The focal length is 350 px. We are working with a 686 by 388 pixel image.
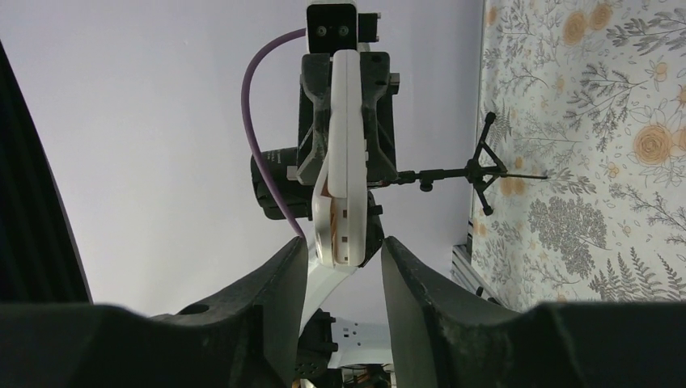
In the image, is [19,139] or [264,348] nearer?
[264,348]

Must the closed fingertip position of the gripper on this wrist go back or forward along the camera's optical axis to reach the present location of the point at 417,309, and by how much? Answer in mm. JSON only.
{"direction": "back", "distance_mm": 75}

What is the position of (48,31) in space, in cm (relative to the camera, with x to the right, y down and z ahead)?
(-58.4, -32.8, 68.1)

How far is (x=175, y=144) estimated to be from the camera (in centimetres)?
76.9

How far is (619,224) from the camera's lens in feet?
1.264

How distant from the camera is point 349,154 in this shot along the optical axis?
5.92 inches

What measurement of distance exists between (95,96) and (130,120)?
8.0 centimetres

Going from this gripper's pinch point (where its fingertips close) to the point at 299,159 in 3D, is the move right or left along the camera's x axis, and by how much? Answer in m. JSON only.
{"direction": "left", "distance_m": 0.032}

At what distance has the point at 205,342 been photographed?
0.046 metres

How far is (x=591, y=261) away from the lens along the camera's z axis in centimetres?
43.1

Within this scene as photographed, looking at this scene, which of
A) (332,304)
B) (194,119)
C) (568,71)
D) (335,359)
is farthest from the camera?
(332,304)

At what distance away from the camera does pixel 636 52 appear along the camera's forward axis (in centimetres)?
35.1

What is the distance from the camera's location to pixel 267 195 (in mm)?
335

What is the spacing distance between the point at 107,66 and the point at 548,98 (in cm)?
81.4

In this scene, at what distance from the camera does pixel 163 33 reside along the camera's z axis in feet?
2.292

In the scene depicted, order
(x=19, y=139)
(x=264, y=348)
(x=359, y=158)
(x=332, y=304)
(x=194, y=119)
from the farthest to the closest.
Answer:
(x=19, y=139), (x=332, y=304), (x=194, y=119), (x=359, y=158), (x=264, y=348)

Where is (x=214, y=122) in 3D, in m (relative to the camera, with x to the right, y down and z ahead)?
(-0.287, -0.165, 0.761)

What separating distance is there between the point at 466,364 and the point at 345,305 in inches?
36.06

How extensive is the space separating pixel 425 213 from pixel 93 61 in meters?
0.795

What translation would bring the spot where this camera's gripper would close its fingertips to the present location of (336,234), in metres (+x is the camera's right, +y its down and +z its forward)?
(-0.004, -0.002, 0.002)

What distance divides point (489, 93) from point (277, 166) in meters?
0.493

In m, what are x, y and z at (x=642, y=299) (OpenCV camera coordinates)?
(0.312, 0.107, 0.364)

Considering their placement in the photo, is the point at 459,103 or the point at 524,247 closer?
the point at 524,247

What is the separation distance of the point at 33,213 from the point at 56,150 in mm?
1658

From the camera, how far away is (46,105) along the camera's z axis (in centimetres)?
72.3

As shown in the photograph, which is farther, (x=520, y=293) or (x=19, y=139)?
(x=19, y=139)

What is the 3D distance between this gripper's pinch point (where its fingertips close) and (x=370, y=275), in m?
0.782
